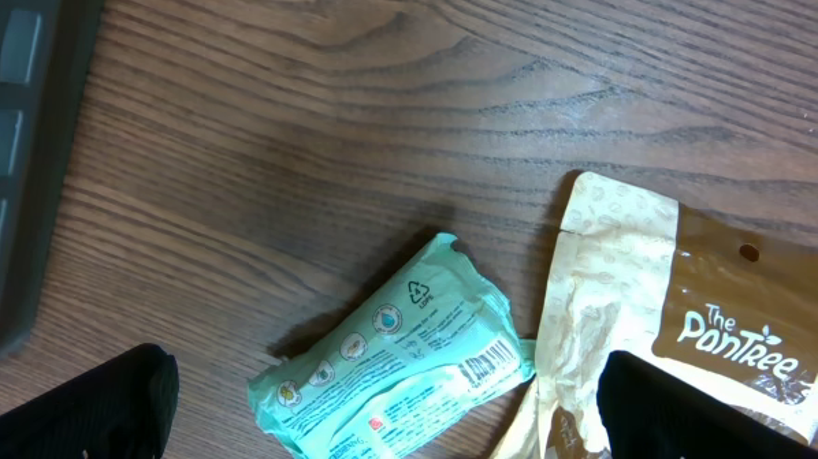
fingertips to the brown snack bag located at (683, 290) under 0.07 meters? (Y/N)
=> N
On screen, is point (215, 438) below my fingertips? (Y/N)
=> Y.
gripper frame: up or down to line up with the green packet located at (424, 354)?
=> In the end effector's frame, pointing straight at the green packet located at (424, 354) requires the gripper to move down.
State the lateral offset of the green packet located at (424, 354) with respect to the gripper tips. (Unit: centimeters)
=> Estimate: 1.9 centimeters right.
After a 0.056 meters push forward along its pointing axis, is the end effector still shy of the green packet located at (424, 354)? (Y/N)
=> Y
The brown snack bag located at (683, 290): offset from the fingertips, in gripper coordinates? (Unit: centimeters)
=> The gripper should go 11.9 centimeters right, 3.1 centimeters down and 7.2 centimeters forward.
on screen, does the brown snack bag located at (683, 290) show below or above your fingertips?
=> In the 2D image, the brown snack bag located at (683, 290) is above the fingertips.
